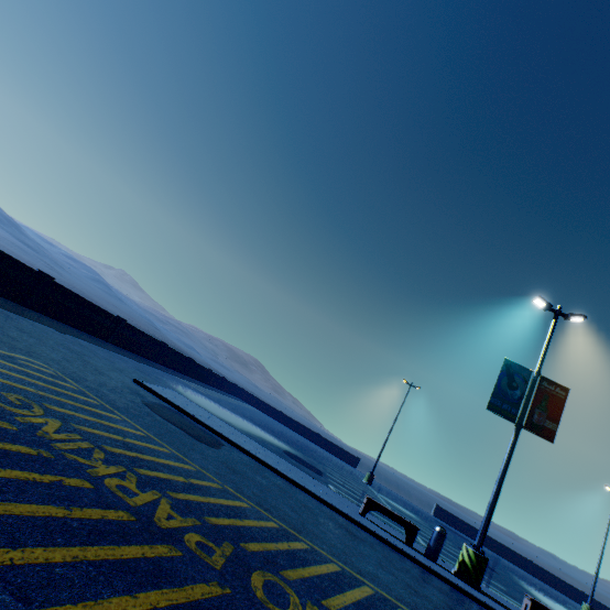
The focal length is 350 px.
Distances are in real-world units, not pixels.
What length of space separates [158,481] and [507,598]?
1537 cm

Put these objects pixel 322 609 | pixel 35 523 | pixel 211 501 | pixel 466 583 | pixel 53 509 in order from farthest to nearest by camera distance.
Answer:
pixel 466 583, pixel 211 501, pixel 322 609, pixel 53 509, pixel 35 523

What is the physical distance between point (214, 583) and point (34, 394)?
13.0 feet

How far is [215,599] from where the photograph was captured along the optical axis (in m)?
3.09

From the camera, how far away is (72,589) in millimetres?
2290

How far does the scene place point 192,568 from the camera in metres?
3.33

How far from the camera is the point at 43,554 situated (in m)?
2.43

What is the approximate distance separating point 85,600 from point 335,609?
10.4ft

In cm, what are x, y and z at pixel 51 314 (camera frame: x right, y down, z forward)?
(-1116, 42, 1509)

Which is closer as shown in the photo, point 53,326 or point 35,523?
point 35,523

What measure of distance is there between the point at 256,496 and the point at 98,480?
3.84 m

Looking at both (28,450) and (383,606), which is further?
(383,606)

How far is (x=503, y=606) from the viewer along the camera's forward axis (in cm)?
1060

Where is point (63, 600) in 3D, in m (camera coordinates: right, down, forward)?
(-1.51, 1.84, 2.17)

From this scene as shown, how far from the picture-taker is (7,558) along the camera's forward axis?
7.27 ft

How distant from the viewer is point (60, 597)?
2.18 meters

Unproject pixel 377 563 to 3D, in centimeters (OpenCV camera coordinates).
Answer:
(148, 537, 746)

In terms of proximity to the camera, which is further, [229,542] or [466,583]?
[466,583]

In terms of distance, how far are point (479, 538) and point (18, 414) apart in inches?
504

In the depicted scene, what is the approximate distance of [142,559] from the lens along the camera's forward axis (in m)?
3.01

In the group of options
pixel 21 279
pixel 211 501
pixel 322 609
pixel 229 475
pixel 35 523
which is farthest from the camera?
pixel 21 279

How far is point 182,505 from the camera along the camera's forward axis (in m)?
4.53

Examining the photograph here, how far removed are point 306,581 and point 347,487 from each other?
1571cm
